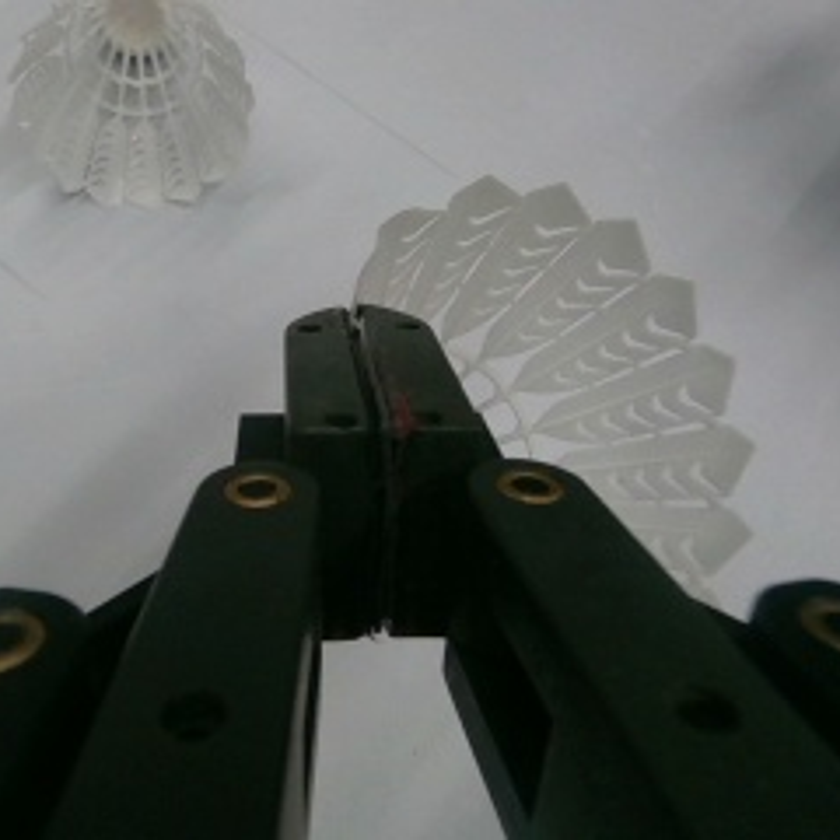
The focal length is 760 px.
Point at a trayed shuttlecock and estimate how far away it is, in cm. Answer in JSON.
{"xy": [134, 96], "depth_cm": 23.8}
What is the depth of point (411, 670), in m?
0.186
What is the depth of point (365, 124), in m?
0.250
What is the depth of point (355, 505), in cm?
8.9
